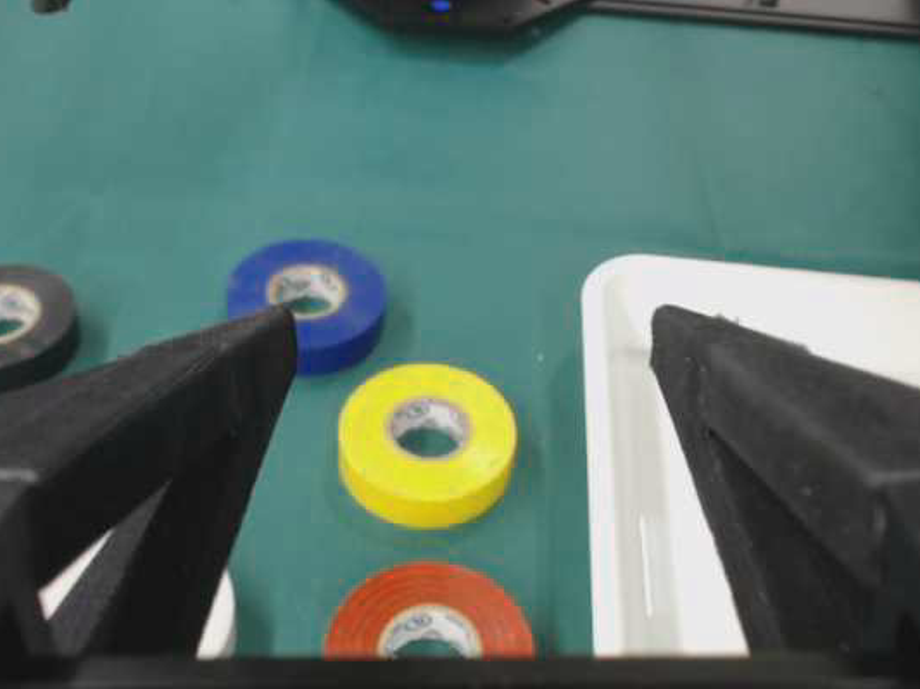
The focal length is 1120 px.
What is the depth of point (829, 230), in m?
0.637
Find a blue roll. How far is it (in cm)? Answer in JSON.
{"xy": [333, 290], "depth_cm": 53.3}
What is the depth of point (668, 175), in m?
0.659
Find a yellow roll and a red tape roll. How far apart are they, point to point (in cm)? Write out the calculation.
Yellow roll: pixel (441, 491), depth ≈ 44.7 cm
Red tape roll: pixel (422, 601), depth ≈ 41.0 cm
Offset in the image plane ≈ 3.4 cm
Depth offset = 44.7 − 41.0 = 3.7 cm
Straight-line distance = √(offset in the image plane² + depth offset²) = √(3.4² + 3.7²) = 5.0 cm
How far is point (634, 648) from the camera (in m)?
0.418
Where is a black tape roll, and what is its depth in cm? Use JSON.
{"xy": [14, 318], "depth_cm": 50.2}
